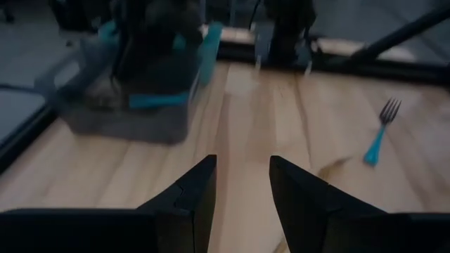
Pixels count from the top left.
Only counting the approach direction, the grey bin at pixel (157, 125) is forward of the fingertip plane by 0.169 m.
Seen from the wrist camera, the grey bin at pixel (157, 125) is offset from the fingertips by 0.096 m to the left.
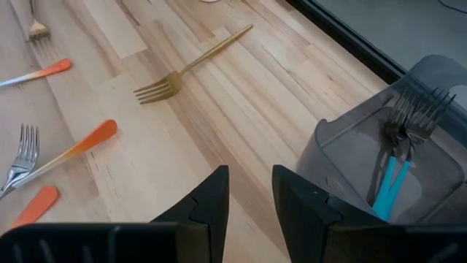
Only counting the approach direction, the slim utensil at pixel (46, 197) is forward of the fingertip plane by 0.100 m.
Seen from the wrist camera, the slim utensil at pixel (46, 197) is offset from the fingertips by 0.196 m to the left.
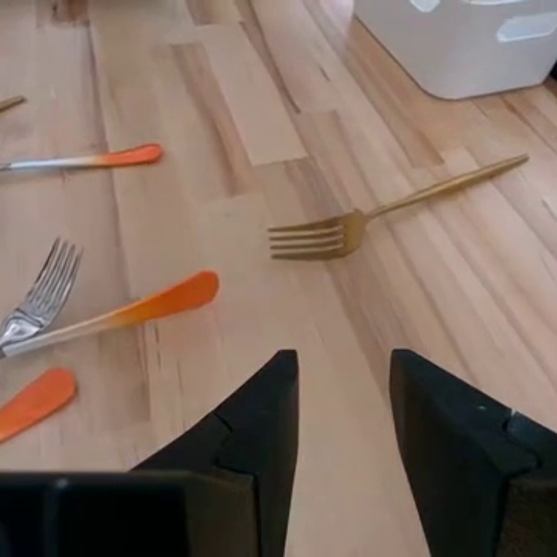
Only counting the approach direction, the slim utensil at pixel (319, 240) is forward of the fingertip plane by 0.195 m.
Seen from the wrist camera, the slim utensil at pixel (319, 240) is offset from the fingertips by 0.002 m to the left.
